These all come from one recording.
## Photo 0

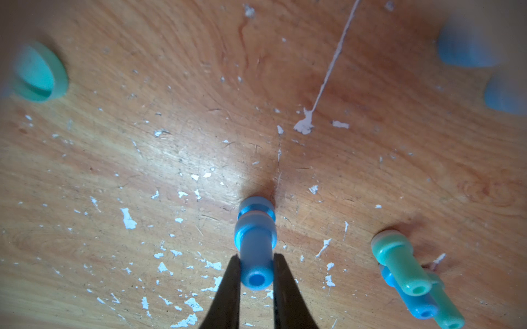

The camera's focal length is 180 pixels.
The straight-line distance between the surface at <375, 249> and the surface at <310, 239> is 5 cm.
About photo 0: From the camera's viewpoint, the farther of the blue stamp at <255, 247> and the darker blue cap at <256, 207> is the darker blue cap.
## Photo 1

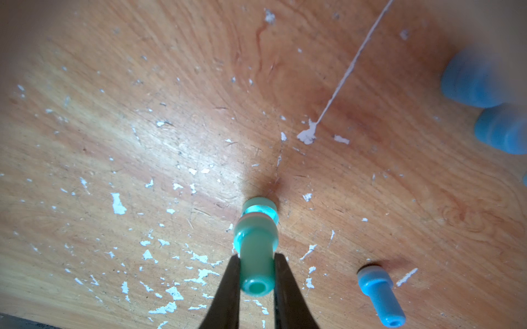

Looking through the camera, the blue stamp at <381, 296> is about 15 cm away.
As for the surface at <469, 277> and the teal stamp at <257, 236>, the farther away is the surface at <469, 277>.
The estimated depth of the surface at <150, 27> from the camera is 8 cm.
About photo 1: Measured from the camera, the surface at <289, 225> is 14 cm away.
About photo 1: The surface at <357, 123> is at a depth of 11 cm.
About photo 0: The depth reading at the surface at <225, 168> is 12 cm.
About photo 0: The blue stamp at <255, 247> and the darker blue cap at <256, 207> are 3 cm apart.
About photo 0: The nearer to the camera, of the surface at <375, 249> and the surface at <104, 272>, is the surface at <375, 249>.
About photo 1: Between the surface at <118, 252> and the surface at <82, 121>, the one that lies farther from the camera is the surface at <118, 252>.
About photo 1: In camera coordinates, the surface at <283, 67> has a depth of 9 cm.
